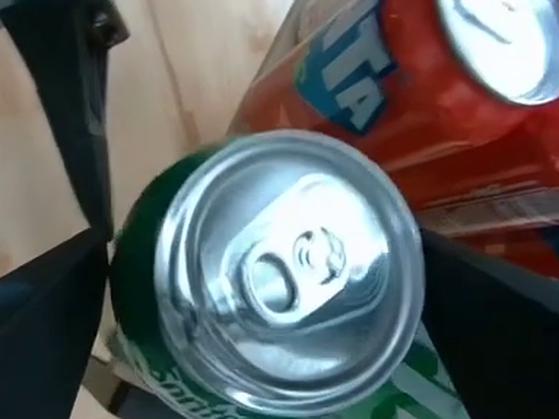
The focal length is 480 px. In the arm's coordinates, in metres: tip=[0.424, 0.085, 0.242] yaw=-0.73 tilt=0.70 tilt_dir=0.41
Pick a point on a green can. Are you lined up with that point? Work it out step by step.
Green can: pixel (263, 288)
Spot straight below the gripper: (271, 253)
Offset right in the picture ≈ -0.010 m
Offset up in the picture ≈ -0.008 m
Picture right, in the arm's axes = (cos(yaw), sin(yaw)) = (cos(-0.73), sin(-0.73)) = (0.745, -0.667)
Picture up, in the arm's axes = (-sin(yaw), cos(yaw)) = (0.667, 0.745)
Move = offset right × picture right + offset up × picture up = -0.010 × (0.745, -0.667) + (-0.008) × (0.667, 0.745) = (-0.013, 0.001) m
Target = tip + move = (0.424, 0.085) + (-0.013, 0.001) = (0.411, 0.086) m
Length of the move = √((-0.013)² + 0.001²) = 0.013 m
Lined up (within 0.02 m)? 0.013 < 0.02, so yes
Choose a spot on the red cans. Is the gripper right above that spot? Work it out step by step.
Red cans: pixel (476, 89)
Spot straight below the gripper: (271, 253)
Offset right in the picture ≈ 0.058 m
Offset up in the picture ≈ 0.046 m
Picture right, in the arm's axes = (cos(yaw), sin(yaw)) = (cos(-0.73), sin(-0.73)) = (0.745, -0.667)
Picture up, in the arm's axes = (-sin(yaw), cos(yaw)) = (0.667, 0.745)
Move = offset right × picture right + offset up × picture up = 0.058 × (0.745, -0.667) + 0.046 × (0.667, 0.745) = (0.074, -0.004) m
Target = tip + move = (0.424, 0.085) + (0.074, -0.004) = (0.498, 0.081) m
Length of the move = √(0.074² + (-0.004)²) = 0.074 m
Lined up (within 0.02 m)? 0.074 ≥ 0.02, so no
